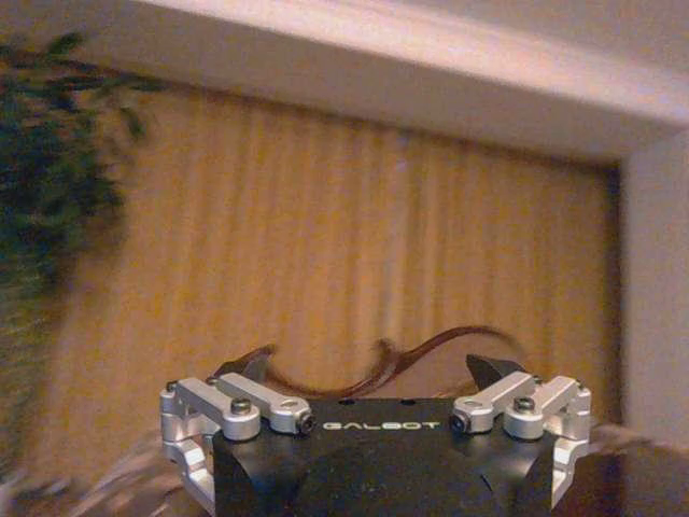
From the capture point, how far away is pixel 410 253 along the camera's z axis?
8.827ft

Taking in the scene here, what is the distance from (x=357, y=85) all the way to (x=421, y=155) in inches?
29.11

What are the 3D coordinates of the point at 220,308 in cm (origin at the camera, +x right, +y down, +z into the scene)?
(-72.1, 26.0, 241.1)

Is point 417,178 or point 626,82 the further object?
point 417,178

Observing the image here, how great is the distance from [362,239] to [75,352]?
1700mm

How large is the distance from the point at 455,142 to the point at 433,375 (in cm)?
163.4

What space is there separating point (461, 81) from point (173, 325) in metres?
1.996

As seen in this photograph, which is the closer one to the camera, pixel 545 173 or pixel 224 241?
pixel 224 241

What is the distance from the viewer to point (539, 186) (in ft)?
9.755

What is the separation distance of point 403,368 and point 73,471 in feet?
5.879

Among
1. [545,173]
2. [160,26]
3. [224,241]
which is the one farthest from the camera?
[545,173]

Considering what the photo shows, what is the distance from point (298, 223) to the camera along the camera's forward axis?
2.556 metres

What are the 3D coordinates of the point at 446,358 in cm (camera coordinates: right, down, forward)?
(48.8, 46.6, 207.1)

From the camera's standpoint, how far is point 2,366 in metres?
1.617

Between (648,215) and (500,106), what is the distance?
109.9 centimetres

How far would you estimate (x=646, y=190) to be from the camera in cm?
248.1

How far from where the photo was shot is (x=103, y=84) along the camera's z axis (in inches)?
70.36

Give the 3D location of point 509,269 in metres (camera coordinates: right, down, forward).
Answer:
(1.096, 0.046, 2.838)

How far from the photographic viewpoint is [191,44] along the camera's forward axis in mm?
2035

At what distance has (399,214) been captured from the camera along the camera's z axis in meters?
2.707

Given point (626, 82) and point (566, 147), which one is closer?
point (626, 82)

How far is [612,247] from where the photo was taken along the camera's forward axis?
9.907 ft

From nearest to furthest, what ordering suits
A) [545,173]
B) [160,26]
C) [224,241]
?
[160,26] < [224,241] < [545,173]
